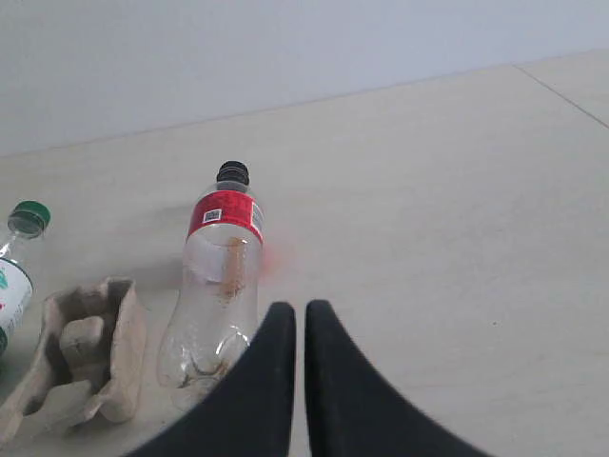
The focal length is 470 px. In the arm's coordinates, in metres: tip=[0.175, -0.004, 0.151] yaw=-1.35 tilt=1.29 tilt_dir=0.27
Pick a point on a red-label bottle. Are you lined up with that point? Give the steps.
Red-label bottle: pixel (217, 276)
Going straight down, the gripper lands: below the image
Error right in the image ≈ -0.088 m
Error up in the image ≈ 0.185 m
Image right, in the arm's axes = (cos(yaw), sin(yaw)) = (cos(-1.35), sin(-1.35)) = (0.219, -0.976)
Image up, in the arm's axes = (-sin(yaw), cos(yaw)) = (0.976, 0.219)
Move = error right × image right + error up × image up = -0.088 × (0.219, -0.976) + 0.185 × (0.976, 0.219) = (0.161, 0.126) m
Target = tip + move = (0.175, -0.004) + (0.161, 0.126) = (0.336, 0.122) m
Distance to move = √(0.161² + 0.126²) = 0.204 m
Lined up (within 0.02 m)? 0.204 ≥ 0.02, so no
